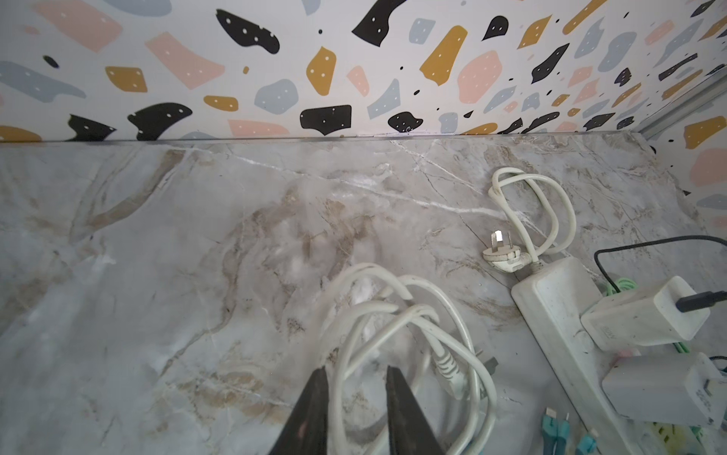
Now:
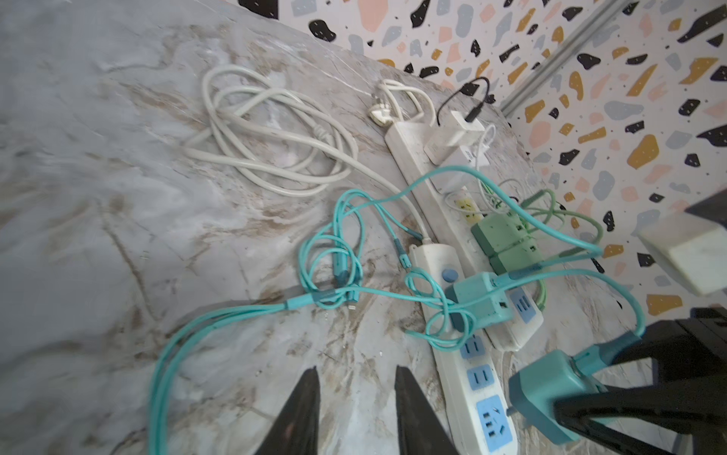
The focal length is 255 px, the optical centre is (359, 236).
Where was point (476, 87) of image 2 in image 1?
[610, 117]
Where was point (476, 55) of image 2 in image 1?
[622, 84]
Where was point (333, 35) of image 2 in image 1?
[419, 122]
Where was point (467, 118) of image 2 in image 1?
[681, 304]
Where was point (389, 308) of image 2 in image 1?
out of view
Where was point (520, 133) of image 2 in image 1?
[673, 162]
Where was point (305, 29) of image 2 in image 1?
[384, 129]
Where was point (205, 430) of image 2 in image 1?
out of view
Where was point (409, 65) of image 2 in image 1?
[517, 121]
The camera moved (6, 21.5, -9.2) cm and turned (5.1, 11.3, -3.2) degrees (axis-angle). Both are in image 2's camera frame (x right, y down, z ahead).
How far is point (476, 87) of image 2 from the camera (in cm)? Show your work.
Match in image 1: (610, 117)
Lens distortion: small, but non-square pixels can throw off triangulation
Estimated depth: about 62.5 cm
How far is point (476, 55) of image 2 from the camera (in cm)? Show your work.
Match in image 1: (622, 84)
Lens distortion: small, but non-square pixels can throw off triangulation
Estimated depth: about 55.2 cm
